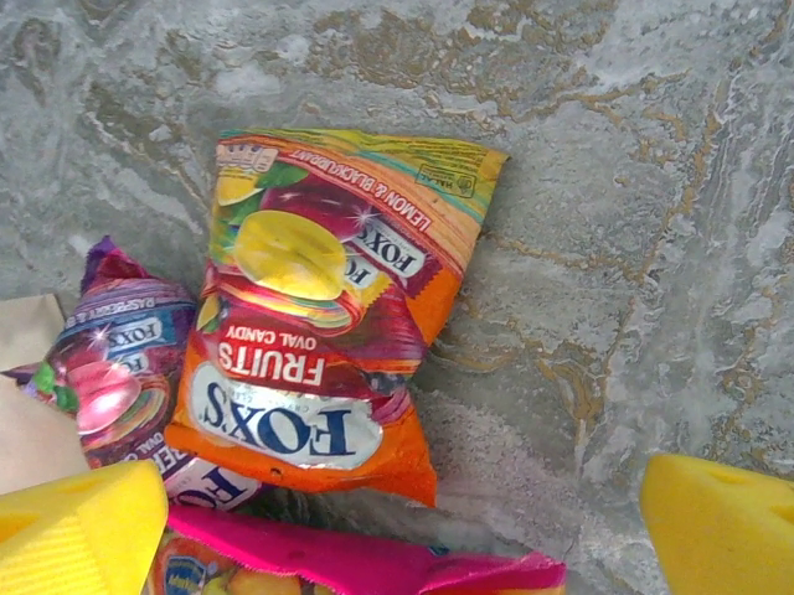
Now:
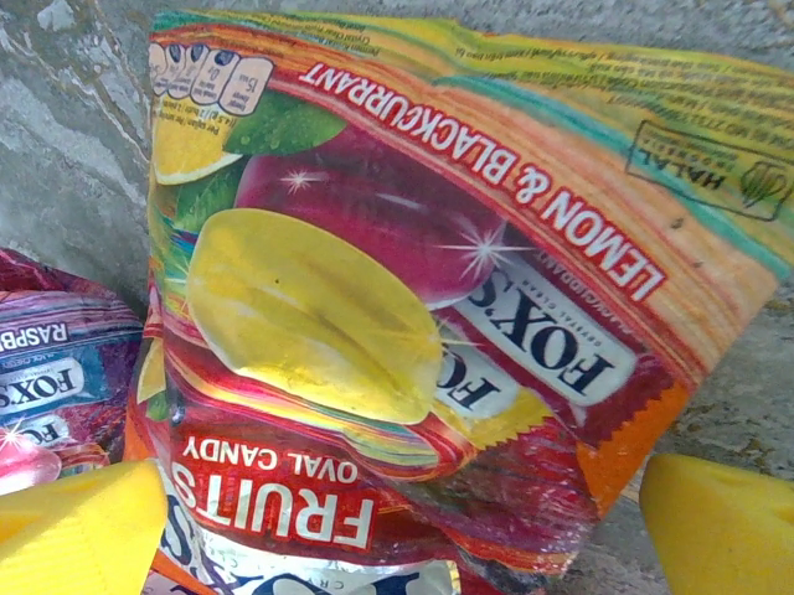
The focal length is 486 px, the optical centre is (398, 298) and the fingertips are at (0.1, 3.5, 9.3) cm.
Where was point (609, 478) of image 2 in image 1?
[424, 316]
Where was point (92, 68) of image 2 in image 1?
[178, 160]
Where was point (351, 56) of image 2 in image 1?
[313, 146]
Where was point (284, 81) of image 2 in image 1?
[283, 157]
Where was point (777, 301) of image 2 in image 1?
[503, 242]
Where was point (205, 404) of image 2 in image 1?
[240, 305]
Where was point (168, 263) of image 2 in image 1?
[224, 241]
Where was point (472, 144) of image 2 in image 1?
[359, 177]
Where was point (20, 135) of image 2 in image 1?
[126, 200]
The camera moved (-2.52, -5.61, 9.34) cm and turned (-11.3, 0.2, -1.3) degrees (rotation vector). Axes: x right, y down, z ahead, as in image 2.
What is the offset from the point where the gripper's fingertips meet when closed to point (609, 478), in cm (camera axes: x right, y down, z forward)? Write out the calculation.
Match in image 1: (424, 316)
Lens distortion: small
Corrected for the turn = (424, 316) rotated by (11.3, -0.2, 1.3) degrees = (423, 220)
Parallax in y = 220 − 478 = -258 px
Pixels from centre = 220 − 298 = -78 px
Depth = (focal length × move down − pixels from centre × move ahead) / parallax = (486 × (-5.61) − (-78) × 9.34) / (-258) = (-2726.46 − (-728.52)) / (-258) = -1997.94 / (-258) = 7.7 cm
Right of the camera = (x − centre x) × depth / focal length = (609 − 398) × 7.7 / 486 = 3.3 cm
Down from the camera = (y − centre y) × depth / focal length = (478 − 298) × 7.7 / 486 = 2.9 cm
Offset = (right, down, depth) − fingertips = (3.3, 2.9, 7.7) − (0.1, 3.5, 9.3) = (3.2, -0.6, -1.6) cm
Between the fingers? maybe
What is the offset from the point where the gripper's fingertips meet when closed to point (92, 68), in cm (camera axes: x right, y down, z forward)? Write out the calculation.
Match in image 1: (178, 160)
Lens distortion: small
Corrected for the turn = (178, 160) rotated by (11.3, -0.2, 1.3) degrees = (162, 43)
Parallax in x = 162 − 92 = 70 px
Pixels from centre = 162 − 398 = -236 px
Depth = (focal length × move right − pixels from centre × move ahead) / parallax = (486 × (-2.52) − (-236) × 9.34) / 70 = (-1224.72 − (-2204.24)) / 70 = 979.52 / 70 = 14.0 cm
Right of the camera = (x − centre x) × depth / focal length = (92 − 398) × 14.0 / 486 = -8.8 cm
Down from the camera = (y − centre y) × depth / focal length = (68 − 298) × 14.0 / 486 = -6.6 cm
Offset = (right, down, depth) − fingertips = (-8.8, -6.6, 14.0) − (0.1, 3.5, 9.3) = (-8.9, -10.1, 4.7) cm
Between the fingers? no
